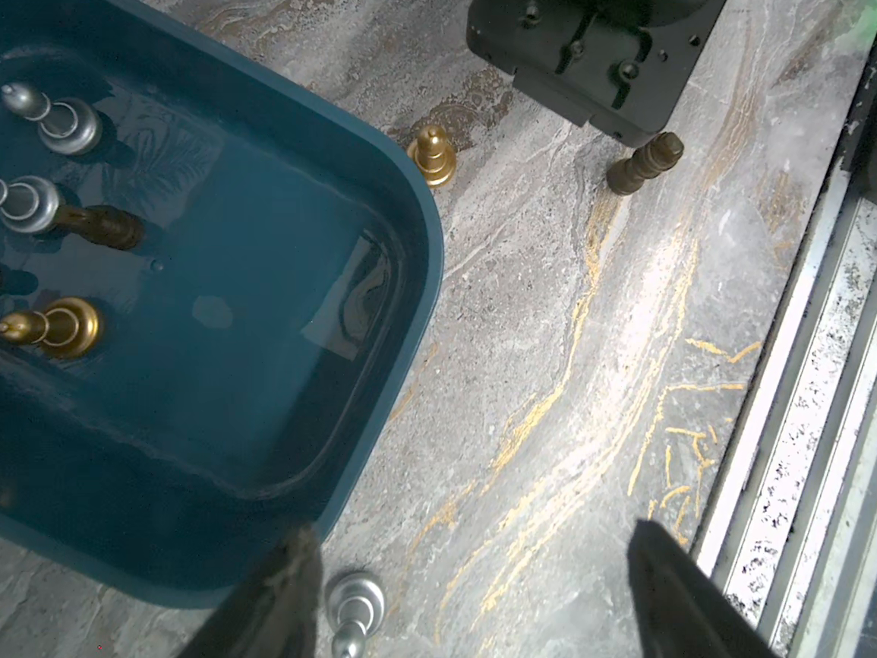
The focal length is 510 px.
Question: After a horizontal flip of this photo, the silver pawn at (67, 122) would be on which side of the gripper: right or left? Return JSON.
Answer: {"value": "right"}

Question: Should an alarm that triggers when the silver pawn is right of the gripper in the camera view stay silent? Return JSON.
Answer: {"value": "yes"}

